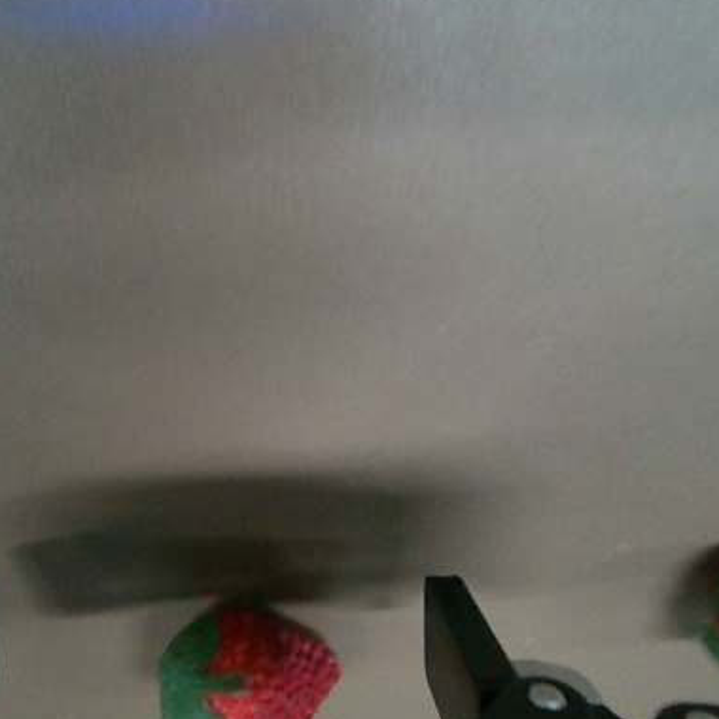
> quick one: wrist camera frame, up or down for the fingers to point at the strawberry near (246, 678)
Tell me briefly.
Down, in the camera frame.
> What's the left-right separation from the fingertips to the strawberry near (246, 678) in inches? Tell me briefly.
0.3 inches right, roughly.
